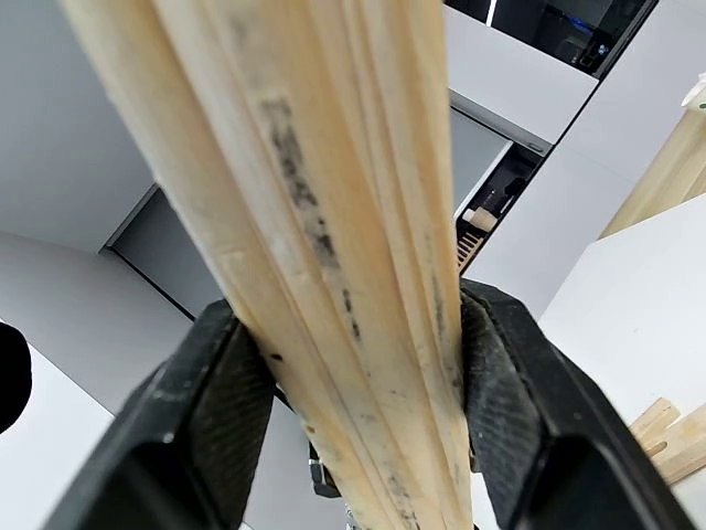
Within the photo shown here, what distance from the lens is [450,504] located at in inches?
3.95

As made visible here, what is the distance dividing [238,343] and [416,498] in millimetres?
71

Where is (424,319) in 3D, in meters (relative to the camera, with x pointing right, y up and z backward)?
(0.013, -0.009, -0.066)

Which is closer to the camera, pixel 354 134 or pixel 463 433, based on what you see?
pixel 354 134

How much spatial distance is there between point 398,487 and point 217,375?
0.065 meters

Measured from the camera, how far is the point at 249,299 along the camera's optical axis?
2.54 inches

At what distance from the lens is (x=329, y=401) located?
0.076 meters

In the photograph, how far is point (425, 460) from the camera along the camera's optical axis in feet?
0.284

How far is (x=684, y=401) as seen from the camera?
0.317 m

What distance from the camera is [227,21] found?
0.047 metres

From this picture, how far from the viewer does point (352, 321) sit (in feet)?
0.210

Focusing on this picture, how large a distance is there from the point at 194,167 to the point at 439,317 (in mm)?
52

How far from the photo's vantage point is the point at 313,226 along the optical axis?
5.7 centimetres

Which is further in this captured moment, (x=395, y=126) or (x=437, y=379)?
(x=437, y=379)

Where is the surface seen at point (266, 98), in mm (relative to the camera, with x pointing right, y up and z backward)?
(-14, 26, -50)

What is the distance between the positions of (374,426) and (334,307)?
0.035 m

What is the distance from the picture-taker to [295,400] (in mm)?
79

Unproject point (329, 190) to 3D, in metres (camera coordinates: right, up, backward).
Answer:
(-0.005, 0.014, -0.055)

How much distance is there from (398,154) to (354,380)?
46 mm

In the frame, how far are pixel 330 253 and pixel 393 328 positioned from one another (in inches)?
0.77

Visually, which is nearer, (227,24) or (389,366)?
(227,24)
